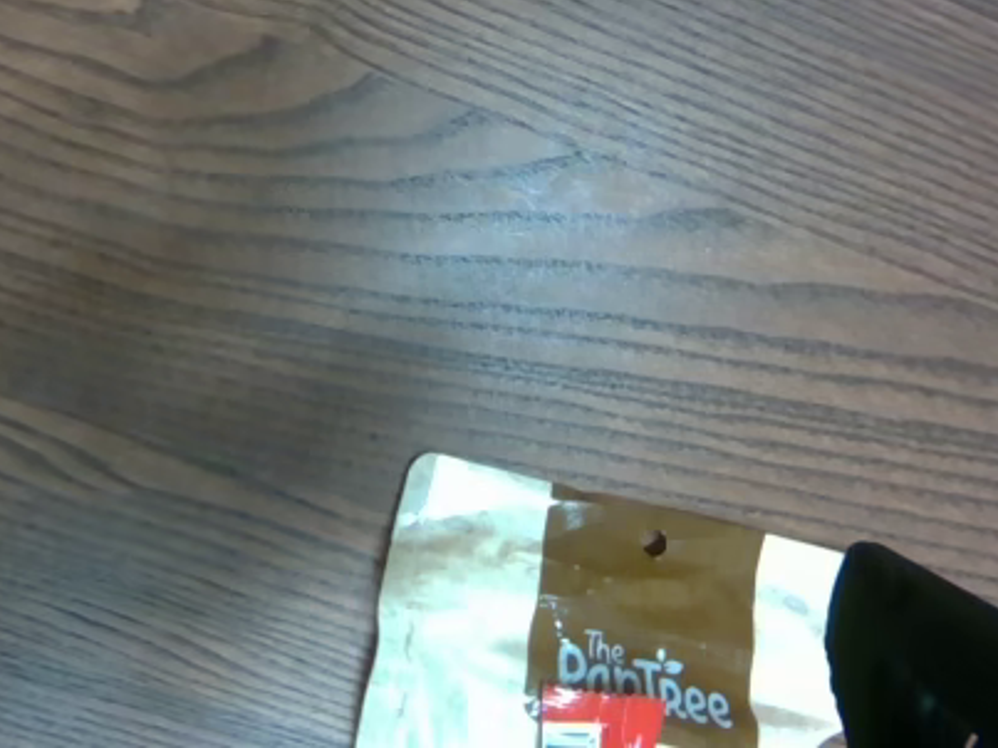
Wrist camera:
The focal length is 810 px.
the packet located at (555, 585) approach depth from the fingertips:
11.2 centimeters
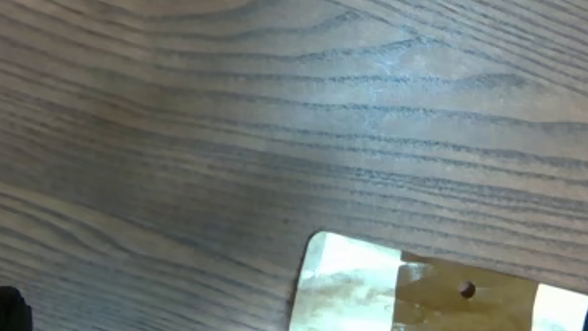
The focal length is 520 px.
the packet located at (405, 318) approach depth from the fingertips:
11.2 centimeters
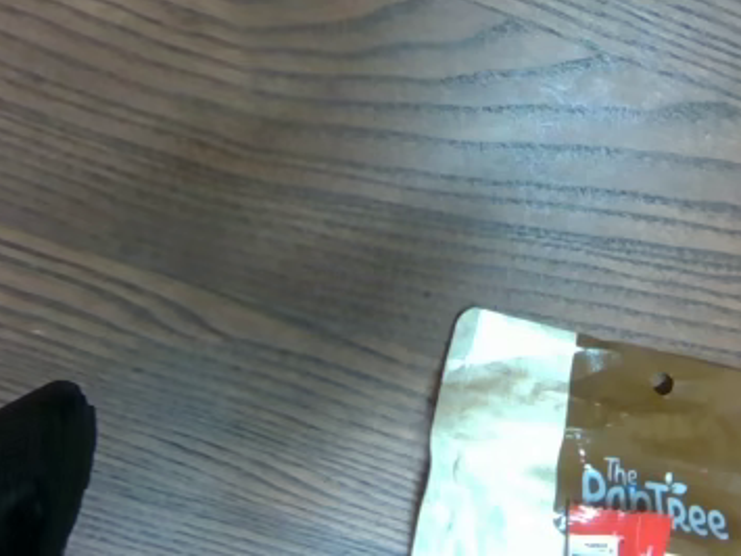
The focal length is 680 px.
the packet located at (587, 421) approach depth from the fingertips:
11.2 centimeters
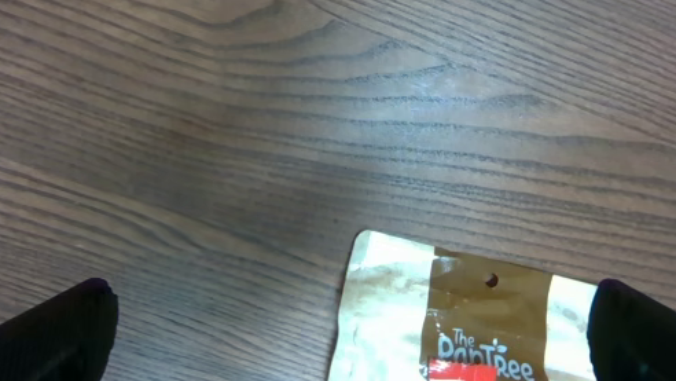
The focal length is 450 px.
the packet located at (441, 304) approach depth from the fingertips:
11.2 centimeters
